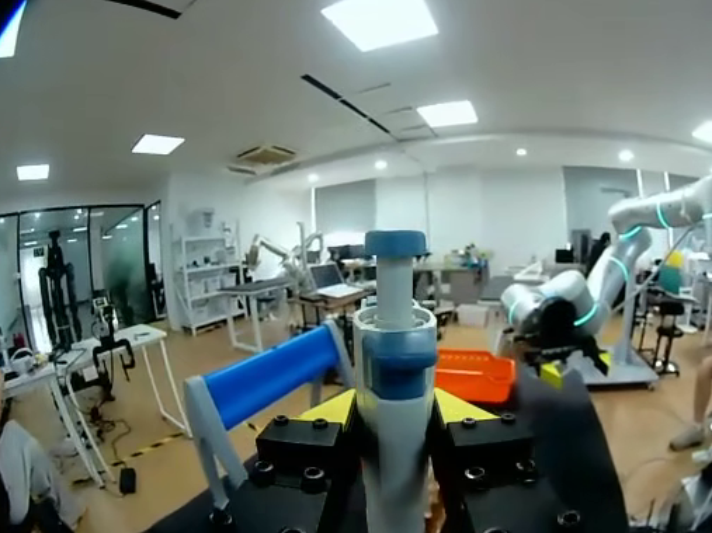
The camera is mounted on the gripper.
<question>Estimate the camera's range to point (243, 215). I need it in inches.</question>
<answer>~208.4 in</answer>
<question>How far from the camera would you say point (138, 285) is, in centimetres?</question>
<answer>~461.1 cm</answer>
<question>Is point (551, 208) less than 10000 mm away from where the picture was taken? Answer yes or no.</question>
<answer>yes</answer>
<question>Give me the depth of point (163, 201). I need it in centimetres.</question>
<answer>~417.5 cm</answer>
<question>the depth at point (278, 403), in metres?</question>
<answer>~2.111 m</answer>
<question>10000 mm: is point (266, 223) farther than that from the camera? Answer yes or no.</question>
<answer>no</answer>
